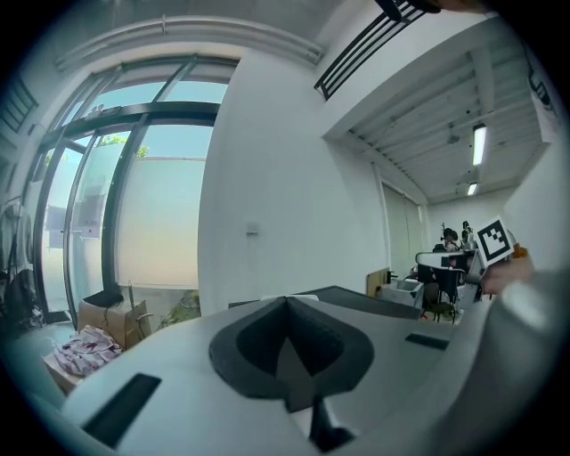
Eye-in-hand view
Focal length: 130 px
Pixel x=398, y=202 vs pixel x=327, y=157: is the first one nearer the camera? No
I need to know which of pixel x=379, y=307 and pixel x=208, y=215 is farther from the camera. pixel x=208, y=215
Camera-to-pixel x=404, y=191 range (inches)? 91.7
Let me know the depth of pixel x=283, y=163. (Unit: inches) 44.0
How far apart are pixel x=404, y=191 and pixel x=283, y=163 in real space, point to point (inches)? 117.5
Not the pixel distance, the real one: how far is pixel x=379, y=307 from pixel x=208, y=215 (inches)? 40.8
